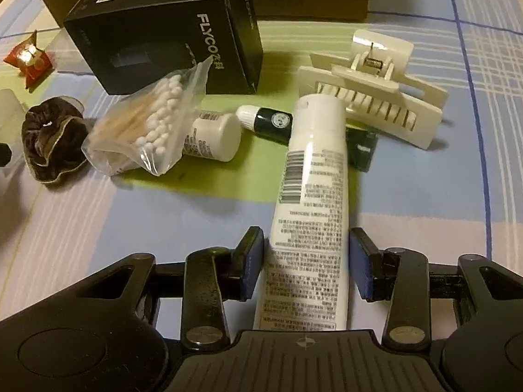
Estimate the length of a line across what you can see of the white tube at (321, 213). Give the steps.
Physical size ≈ 2.9 cm
Endpoints: (275, 210), (348, 215)
Apparent size = √((348 - 275)² + (215 - 210)²) = 73 px
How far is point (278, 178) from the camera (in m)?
0.19
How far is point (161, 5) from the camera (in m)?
0.17
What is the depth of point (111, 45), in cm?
19.7
